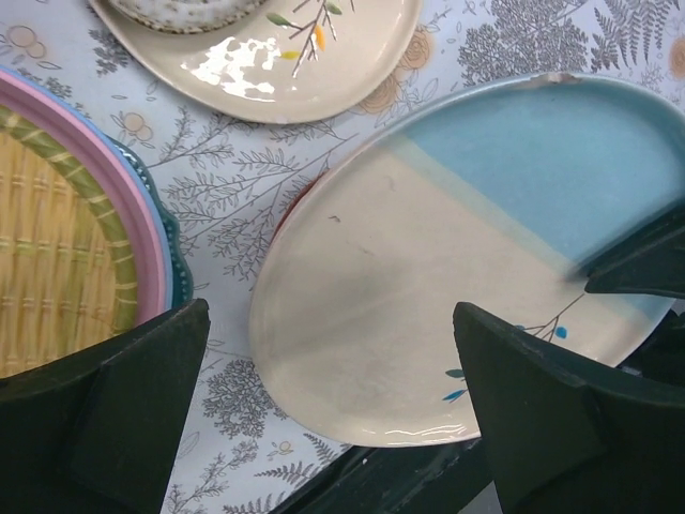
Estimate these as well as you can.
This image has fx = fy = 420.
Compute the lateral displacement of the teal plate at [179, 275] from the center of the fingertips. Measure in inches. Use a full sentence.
Centering the tool tip on the teal plate at [179, 275] calls for a sideways translation of 3.3 inches to the left.
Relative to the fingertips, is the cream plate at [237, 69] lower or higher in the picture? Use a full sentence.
The cream plate at [237, 69] is higher in the picture.
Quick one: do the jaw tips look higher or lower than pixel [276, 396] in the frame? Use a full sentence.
In the frame, the jaw tips appear higher than pixel [276, 396].
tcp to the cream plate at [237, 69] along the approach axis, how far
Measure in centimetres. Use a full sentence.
Along where the gripper points, the separation between its tips and the cream plate at [237, 69] is 15.5 centimetres.
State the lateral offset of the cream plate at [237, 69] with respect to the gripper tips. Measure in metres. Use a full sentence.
The off-center distance of the cream plate at [237, 69] from the gripper centerline is 0.055 metres to the left.
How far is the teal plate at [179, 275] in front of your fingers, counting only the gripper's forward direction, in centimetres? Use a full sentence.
Measured along the approach axis, the fingertips are short of the teal plate at [179, 275] by 5.7 centimetres.
